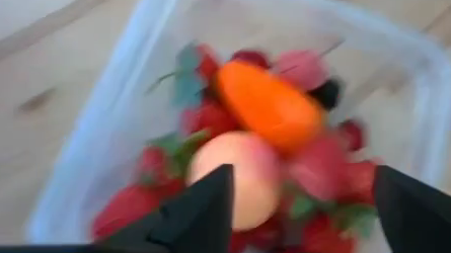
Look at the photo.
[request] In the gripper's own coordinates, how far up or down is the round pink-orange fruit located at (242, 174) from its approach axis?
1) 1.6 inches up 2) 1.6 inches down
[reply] 2)
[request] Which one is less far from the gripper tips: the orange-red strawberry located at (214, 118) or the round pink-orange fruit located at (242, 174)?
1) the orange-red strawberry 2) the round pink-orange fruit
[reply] 2)
